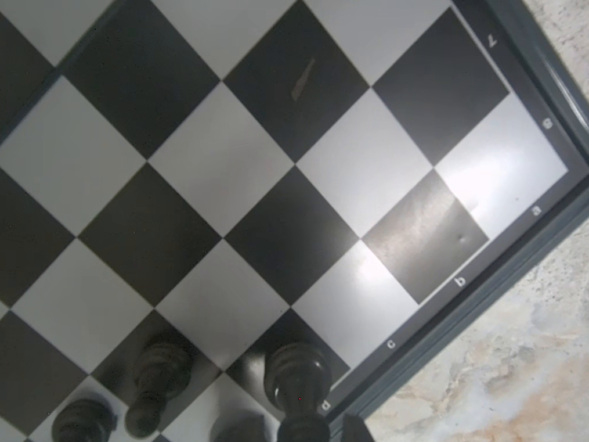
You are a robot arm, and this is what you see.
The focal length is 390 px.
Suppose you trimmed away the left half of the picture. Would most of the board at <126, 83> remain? no
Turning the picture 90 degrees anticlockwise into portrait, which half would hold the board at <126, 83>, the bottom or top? bottom
